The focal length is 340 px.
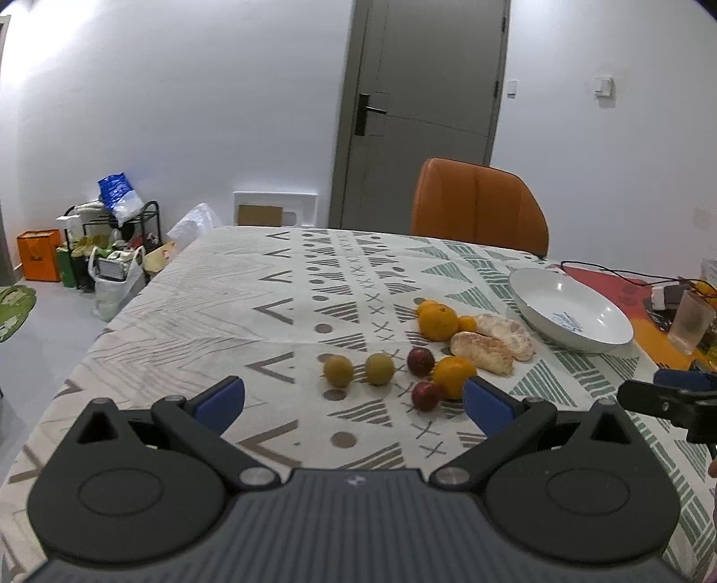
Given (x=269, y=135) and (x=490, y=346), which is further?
(x=269, y=135)

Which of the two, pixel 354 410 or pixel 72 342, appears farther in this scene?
pixel 72 342

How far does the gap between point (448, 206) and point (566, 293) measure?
0.47 metres

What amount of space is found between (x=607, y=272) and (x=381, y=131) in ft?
4.40

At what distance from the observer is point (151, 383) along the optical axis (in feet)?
0.78

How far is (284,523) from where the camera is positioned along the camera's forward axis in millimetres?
46

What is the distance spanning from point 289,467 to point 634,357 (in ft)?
1.52

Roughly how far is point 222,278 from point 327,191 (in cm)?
144.7

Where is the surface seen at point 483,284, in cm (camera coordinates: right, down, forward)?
(19.7, -2.3, 49.0)

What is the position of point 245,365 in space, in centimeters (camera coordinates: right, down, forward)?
(-9.6, 5.8, 27.7)

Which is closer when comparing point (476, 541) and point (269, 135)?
point (476, 541)

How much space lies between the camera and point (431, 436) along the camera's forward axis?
23.4 cm

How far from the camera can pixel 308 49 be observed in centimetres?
135.1

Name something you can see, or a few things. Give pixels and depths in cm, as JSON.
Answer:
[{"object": "tablecloth", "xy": [188, 314], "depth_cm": 32.8}]

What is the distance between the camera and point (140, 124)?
1392 millimetres

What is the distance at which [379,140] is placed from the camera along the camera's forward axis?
1.64 meters

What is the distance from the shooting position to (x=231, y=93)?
55.75 inches

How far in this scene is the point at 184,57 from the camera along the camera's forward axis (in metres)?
1.26
